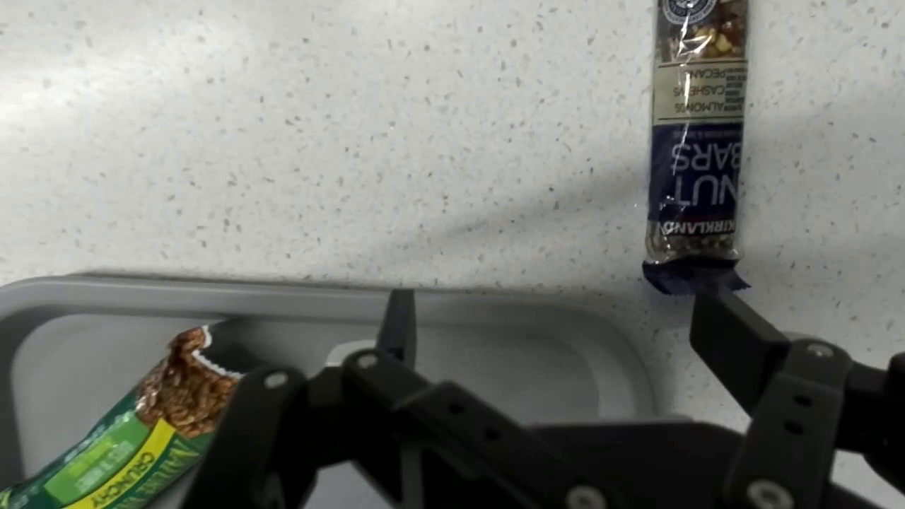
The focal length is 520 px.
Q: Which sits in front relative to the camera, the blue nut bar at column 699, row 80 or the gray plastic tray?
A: the blue nut bar
